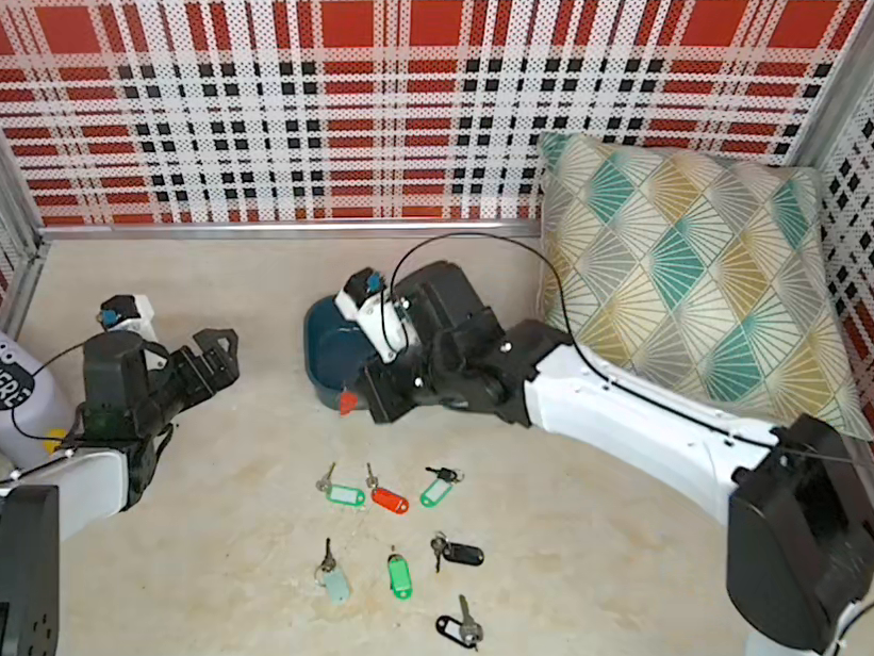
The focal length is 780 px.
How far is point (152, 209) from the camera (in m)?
1.26
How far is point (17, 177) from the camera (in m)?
1.20
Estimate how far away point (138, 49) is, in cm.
103.7
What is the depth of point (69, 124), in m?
1.14
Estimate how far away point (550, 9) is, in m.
1.00
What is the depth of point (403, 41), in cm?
103.6
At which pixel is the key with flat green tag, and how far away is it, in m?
(351, 496), 0.948 m
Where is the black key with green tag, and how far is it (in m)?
(437, 490), 0.954 m
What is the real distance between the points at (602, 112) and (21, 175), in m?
0.88
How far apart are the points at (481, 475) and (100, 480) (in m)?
0.49
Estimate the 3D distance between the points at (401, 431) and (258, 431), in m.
0.19
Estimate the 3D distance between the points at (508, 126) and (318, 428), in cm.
52.6
